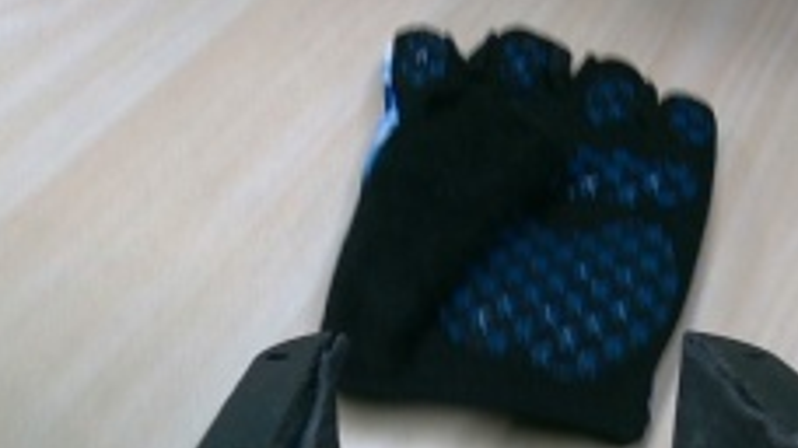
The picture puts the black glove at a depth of 0.175 metres.
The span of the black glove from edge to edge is 0.078 metres.
